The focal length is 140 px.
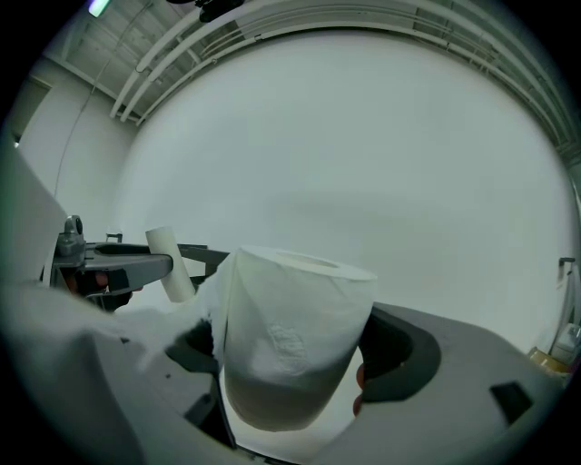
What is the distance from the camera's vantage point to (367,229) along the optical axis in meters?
0.204

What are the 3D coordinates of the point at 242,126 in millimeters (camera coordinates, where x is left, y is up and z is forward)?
(131, 286, 306)

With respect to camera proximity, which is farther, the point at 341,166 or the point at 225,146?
the point at 225,146

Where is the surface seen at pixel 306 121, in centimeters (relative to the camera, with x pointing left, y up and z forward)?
(-3.3, 24.3, 25.1)

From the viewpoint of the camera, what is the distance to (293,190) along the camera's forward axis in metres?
0.246

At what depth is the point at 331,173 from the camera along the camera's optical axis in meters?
0.227

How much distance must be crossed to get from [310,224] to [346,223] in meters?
0.059

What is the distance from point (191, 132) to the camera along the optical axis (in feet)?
1.329

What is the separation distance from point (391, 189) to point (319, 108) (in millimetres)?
238

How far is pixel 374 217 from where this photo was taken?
0.202m

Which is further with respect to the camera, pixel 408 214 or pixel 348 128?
pixel 348 128

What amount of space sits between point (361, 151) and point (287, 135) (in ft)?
0.516

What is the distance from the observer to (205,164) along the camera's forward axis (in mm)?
336

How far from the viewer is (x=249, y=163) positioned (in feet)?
0.932

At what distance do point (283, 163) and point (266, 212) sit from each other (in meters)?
0.107

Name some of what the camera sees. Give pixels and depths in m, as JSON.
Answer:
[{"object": "tube", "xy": [182, 283], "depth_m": 0.144}]

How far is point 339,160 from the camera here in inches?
8.82
